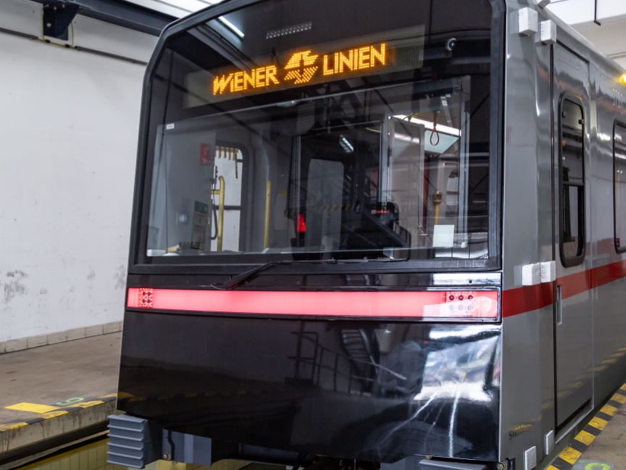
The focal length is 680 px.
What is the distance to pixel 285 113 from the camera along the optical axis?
3181 mm

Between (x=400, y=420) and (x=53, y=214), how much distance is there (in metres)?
5.91

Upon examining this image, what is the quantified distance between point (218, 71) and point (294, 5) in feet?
1.64

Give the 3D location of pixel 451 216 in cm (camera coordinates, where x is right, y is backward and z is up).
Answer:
(55, -274, 7)

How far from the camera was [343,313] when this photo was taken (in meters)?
2.81

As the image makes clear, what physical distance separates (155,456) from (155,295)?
0.81 meters

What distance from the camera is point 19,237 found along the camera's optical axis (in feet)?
23.7

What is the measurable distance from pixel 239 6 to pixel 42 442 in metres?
3.69

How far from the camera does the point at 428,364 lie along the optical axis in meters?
2.65

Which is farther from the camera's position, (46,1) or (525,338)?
(46,1)

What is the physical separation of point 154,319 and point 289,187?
98 cm

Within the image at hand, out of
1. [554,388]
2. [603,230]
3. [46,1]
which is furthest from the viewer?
[46,1]

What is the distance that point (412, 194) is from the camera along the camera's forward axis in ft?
9.29

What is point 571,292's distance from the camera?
11.4 feet

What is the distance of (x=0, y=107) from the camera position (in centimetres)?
701

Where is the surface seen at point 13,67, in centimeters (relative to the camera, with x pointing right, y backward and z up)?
(-311, -714, 174)

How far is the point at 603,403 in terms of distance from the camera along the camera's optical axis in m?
4.54

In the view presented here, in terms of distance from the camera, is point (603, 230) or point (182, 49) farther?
point (603, 230)

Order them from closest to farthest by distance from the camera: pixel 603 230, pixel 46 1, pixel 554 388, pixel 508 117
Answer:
pixel 508 117 → pixel 554 388 → pixel 603 230 → pixel 46 1

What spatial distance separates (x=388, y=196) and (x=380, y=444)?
3.35ft

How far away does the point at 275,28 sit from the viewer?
10.6 ft

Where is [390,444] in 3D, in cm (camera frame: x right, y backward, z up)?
(31, -271, -84)

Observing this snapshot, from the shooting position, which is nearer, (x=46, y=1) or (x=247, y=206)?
(x=247, y=206)
